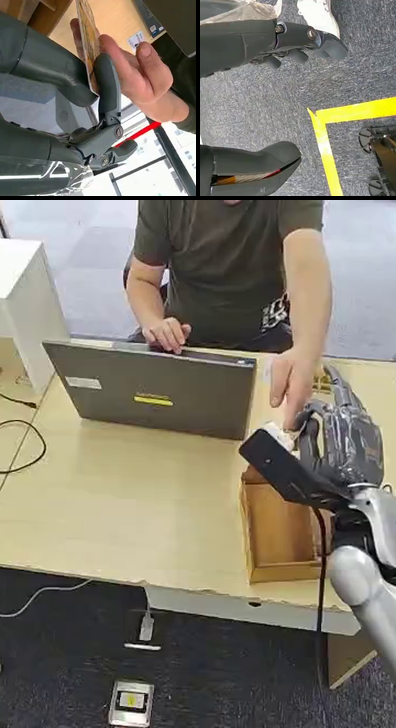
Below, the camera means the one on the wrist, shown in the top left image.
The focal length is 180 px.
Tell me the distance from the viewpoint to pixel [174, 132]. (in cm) 290.9 cm
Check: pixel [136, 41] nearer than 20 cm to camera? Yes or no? no
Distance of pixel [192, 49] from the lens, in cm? 22.2 cm
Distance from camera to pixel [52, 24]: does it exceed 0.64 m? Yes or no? no
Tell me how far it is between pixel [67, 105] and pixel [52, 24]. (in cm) 115.6 cm
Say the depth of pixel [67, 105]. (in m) 1.394 m
